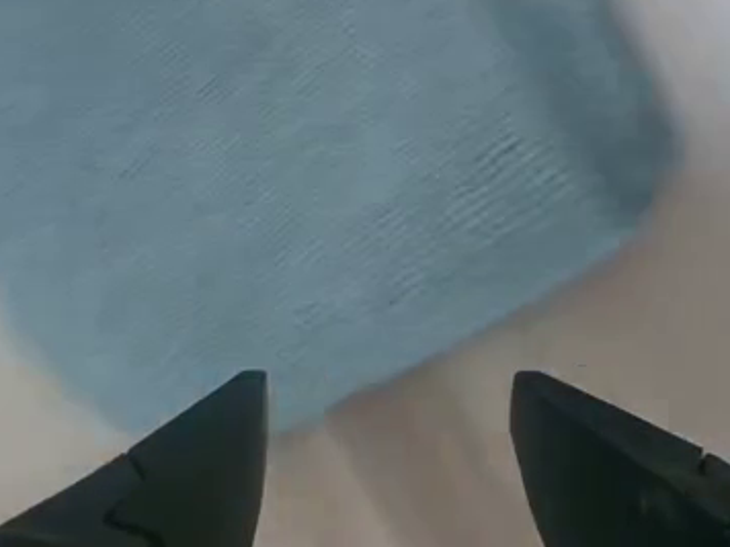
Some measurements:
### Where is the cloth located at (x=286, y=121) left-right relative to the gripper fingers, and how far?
left: 2.1 cm

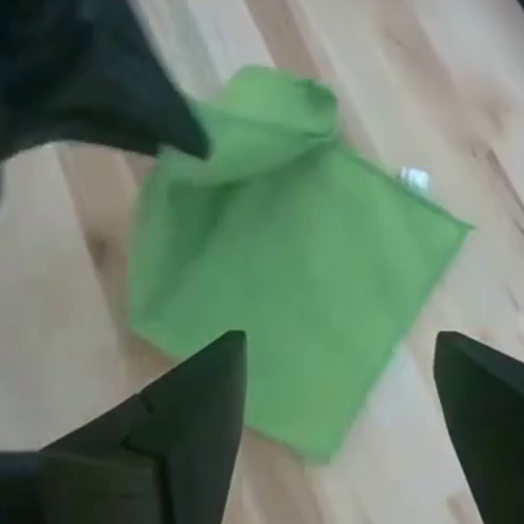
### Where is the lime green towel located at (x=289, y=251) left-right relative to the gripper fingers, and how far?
left: 1.4 cm

